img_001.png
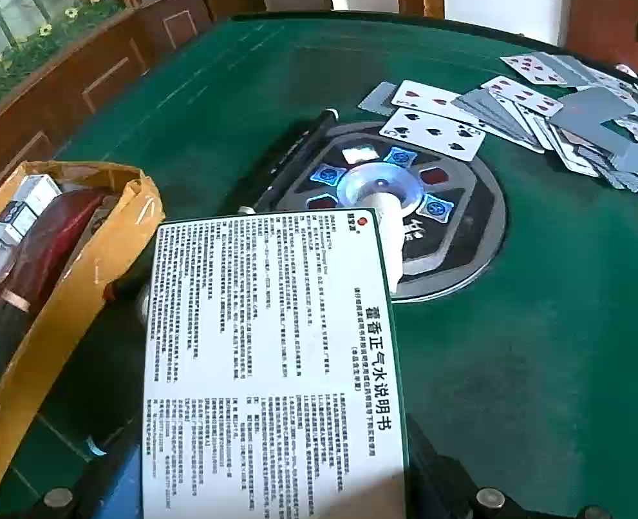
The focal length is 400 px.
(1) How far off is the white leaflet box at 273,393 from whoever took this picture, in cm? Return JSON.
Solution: {"estimate_cm": 9.6}
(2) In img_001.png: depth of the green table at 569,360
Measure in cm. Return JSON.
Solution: {"estimate_cm": 20.4}
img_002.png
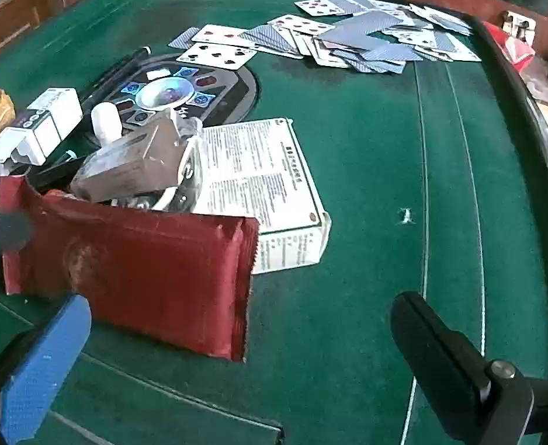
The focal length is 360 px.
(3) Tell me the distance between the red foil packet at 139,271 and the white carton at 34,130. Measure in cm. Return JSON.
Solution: {"estimate_cm": 18.8}
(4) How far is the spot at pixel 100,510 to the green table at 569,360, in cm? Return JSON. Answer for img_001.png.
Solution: {"estimate_cm": 24.7}
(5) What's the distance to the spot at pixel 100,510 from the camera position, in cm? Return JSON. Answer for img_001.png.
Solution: {"estimate_cm": 6.1}
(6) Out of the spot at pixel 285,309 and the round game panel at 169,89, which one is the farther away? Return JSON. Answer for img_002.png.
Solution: {"estimate": "round game panel at 169,89"}
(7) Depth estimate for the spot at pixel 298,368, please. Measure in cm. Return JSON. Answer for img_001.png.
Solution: {"estimate_cm": 10.0}
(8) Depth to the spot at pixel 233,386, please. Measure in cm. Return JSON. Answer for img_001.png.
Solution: {"estimate_cm": 9.7}
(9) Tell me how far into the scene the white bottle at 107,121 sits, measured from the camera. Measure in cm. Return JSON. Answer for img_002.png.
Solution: {"estimate_cm": 27.6}
